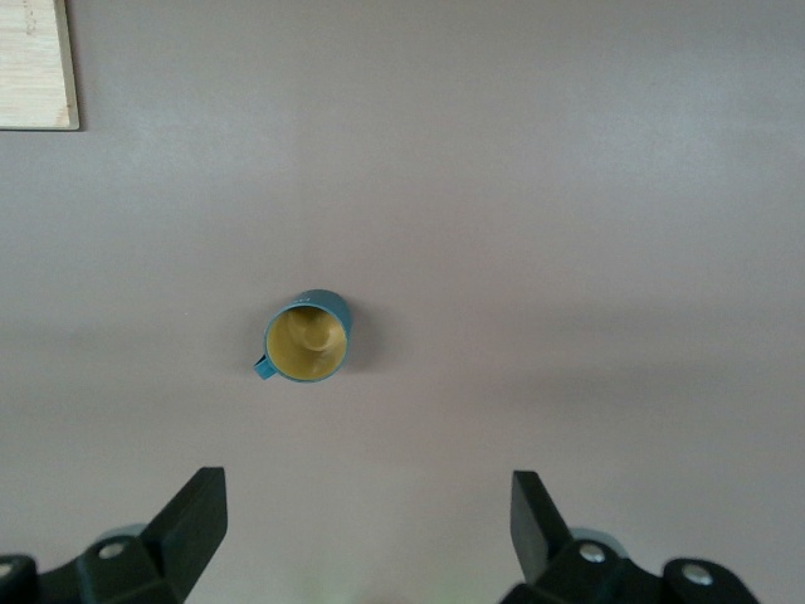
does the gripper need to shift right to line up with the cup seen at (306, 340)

no

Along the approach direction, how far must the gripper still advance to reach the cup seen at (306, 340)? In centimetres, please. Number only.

40.7

